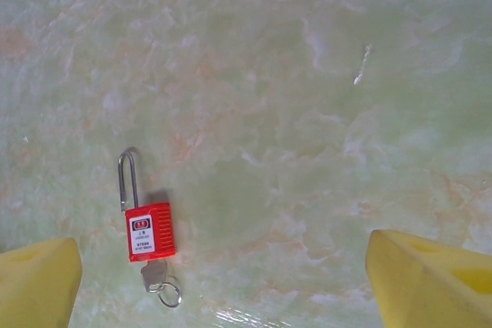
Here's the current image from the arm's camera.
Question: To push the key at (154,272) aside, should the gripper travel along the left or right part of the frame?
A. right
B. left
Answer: B

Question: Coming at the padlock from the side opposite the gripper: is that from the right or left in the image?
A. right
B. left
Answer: B

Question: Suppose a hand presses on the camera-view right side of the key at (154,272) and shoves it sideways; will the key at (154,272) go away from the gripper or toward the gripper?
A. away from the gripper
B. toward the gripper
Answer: A

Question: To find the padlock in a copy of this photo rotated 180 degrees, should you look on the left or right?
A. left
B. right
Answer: B

